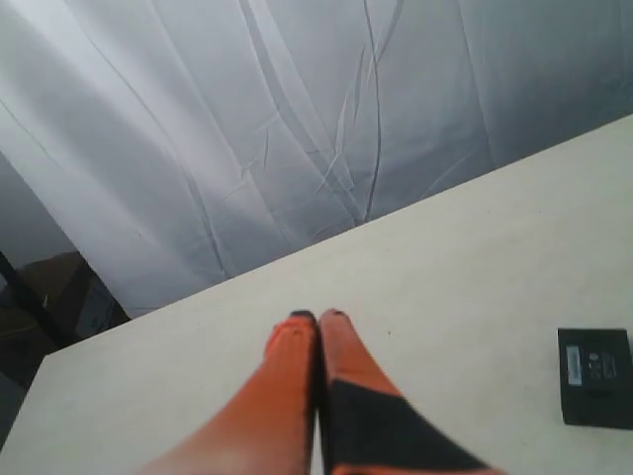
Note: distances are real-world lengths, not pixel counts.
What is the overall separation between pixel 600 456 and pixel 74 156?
2.366 ft

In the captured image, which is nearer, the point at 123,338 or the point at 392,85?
the point at 123,338

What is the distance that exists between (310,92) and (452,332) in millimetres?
430

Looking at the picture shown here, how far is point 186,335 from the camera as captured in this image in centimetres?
65.8

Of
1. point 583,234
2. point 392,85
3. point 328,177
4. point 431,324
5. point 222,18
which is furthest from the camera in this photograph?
point 328,177

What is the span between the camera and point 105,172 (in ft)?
2.45

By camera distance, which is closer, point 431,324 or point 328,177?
point 431,324

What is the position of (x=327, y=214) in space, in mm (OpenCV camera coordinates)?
(23, -2, 863)

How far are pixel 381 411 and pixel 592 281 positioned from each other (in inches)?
20.00

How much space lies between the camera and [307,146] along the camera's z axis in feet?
2.63

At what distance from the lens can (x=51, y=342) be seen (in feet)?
2.77

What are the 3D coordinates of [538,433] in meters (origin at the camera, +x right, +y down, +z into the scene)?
(0.178, 0.174, 0.392)

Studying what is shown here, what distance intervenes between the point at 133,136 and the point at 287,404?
28.48 inches

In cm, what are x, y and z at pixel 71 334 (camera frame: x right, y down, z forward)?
(-43.1, 21.2, 87.1)

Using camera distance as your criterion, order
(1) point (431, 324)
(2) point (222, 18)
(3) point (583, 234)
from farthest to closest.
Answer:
(2) point (222, 18) → (3) point (583, 234) → (1) point (431, 324)

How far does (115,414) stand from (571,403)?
483 millimetres

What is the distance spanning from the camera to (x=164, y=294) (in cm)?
85.5

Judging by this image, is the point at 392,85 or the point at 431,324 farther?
the point at 392,85

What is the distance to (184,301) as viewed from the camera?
72.8 cm

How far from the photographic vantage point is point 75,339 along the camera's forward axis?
87.6 cm

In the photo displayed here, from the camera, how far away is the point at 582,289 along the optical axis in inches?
19.61

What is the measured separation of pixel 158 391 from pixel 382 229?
365 mm

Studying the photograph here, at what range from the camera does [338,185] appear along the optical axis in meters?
0.84
